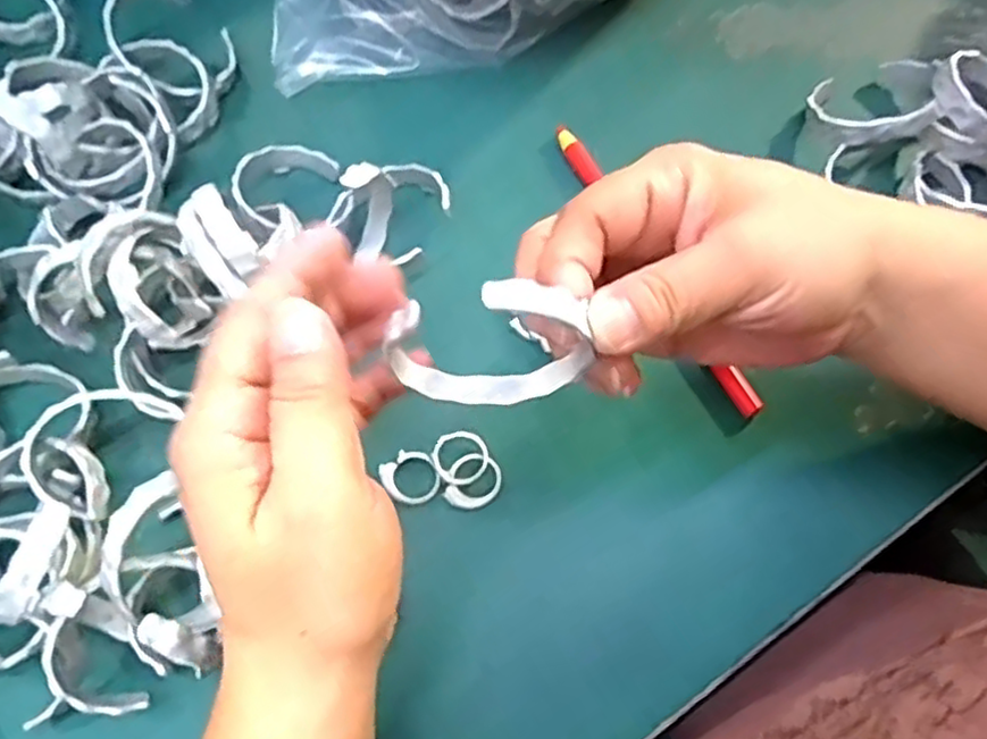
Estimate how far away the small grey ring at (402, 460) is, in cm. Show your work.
Edges: (378, 478), (440, 478)
Physical size ≈ 2.5 cm
Size in pixels = 440 − 378 = 62 px
Focal length ≈ 760 px
Depth = focal length × physical size / size in pixels = 760 × 2.5 / 62 = 30.6 cm
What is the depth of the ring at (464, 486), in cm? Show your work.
Edges: (445, 487), (501, 487)
Physical size ≈ 2.3 cm
Size in pixels = 501 − 445 = 56 px
Depth = focal length × physical size / size in pixels = 760 × 2.3 / 56 = 31.2 cm
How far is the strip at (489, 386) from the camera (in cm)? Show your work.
Edges: (387, 358), (591, 331)
Physical size ≈ 6.2 cm
Size in pixels = √((591 − 387)² + (358 − 331)²) = 206 px
Depth = focal length × physical size / size in pixels = 760 × 6.2 / 206 = 22.9 cm
